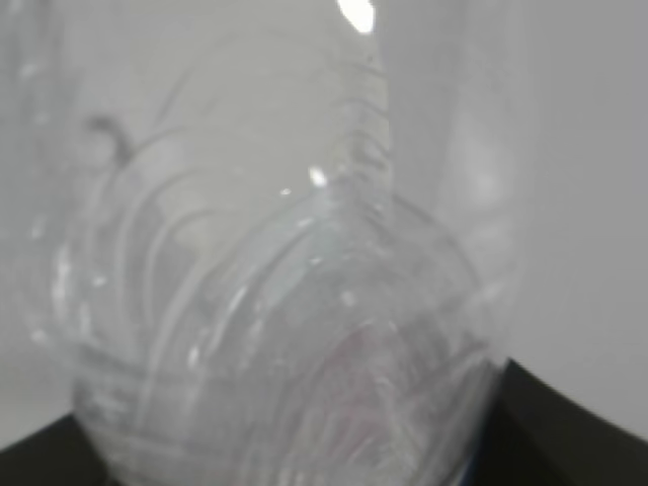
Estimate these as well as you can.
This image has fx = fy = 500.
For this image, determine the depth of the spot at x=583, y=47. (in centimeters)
32.4 cm
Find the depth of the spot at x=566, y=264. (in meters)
0.303 m
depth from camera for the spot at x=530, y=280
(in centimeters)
30.9 cm
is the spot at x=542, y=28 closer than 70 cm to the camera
Yep
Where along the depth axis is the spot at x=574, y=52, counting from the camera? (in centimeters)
32.6 cm
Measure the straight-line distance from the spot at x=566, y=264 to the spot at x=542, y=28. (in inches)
6.3 in
